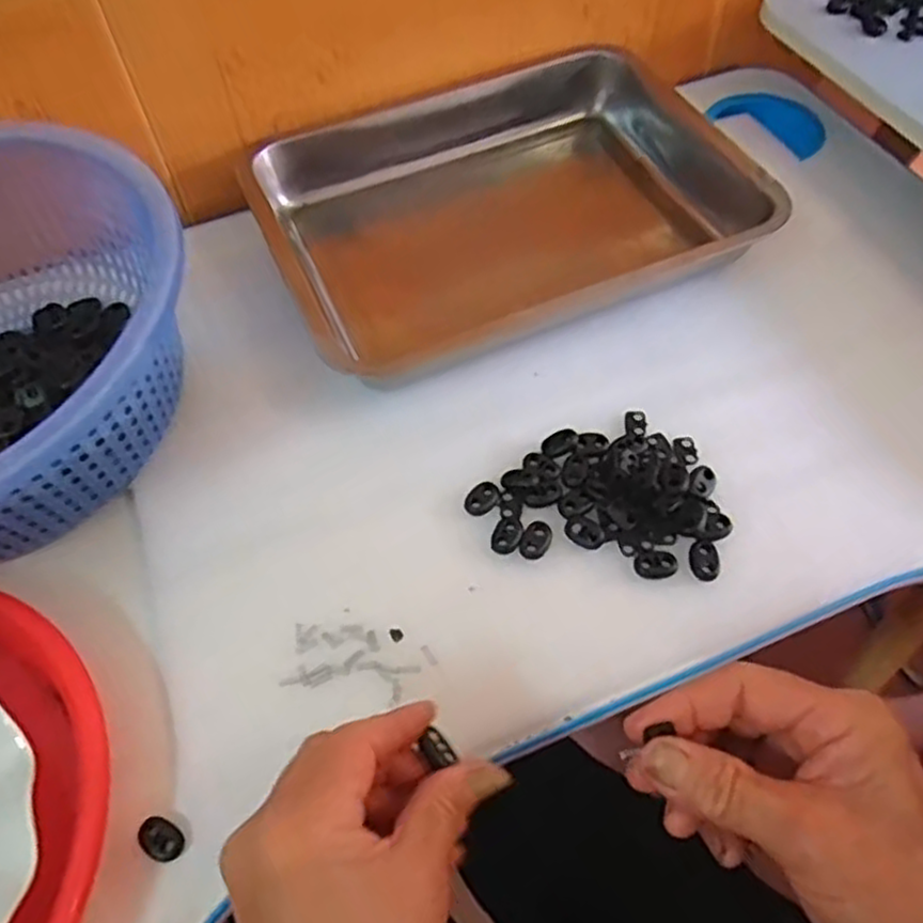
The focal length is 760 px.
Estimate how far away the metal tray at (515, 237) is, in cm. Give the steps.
Opposite edges: (296, 303), (735, 143)
Real size ≈ 32.1 cm
Size in the image = √((735 − 296)² + (303 − 143)²) = 467 px
Distance = focal length × real size / size in the image = 760 × 32.1 / 467 = 52.2 cm
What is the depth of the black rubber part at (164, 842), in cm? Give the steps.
Opposite edges: (137, 839), (185, 839)
Real size ≈ 2.1 cm
Size in the image = 185 − 137 = 48 px
Distance = focal length × real size / size in the image = 760 × 2.1 / 48 = 33.2 cm
